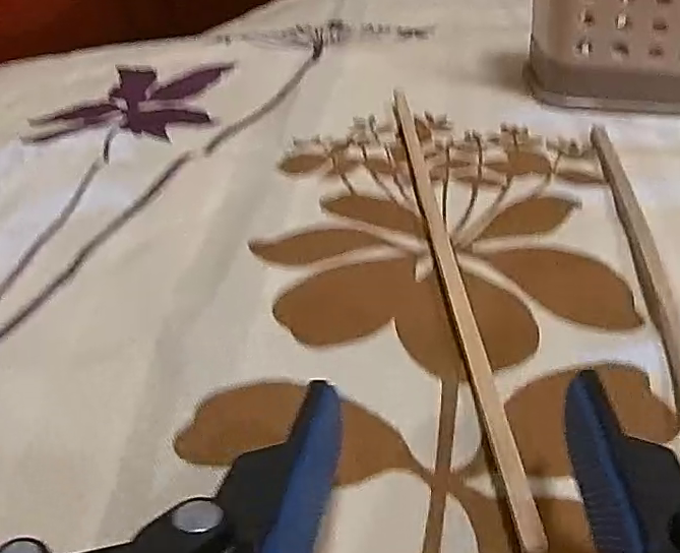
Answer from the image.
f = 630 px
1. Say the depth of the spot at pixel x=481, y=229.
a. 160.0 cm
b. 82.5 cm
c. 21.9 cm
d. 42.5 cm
c.
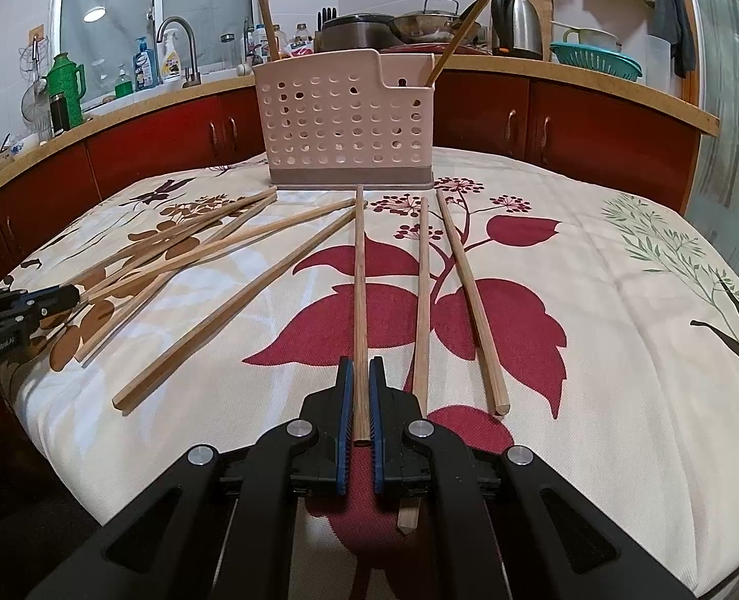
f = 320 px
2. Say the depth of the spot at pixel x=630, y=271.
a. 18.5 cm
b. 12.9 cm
a.
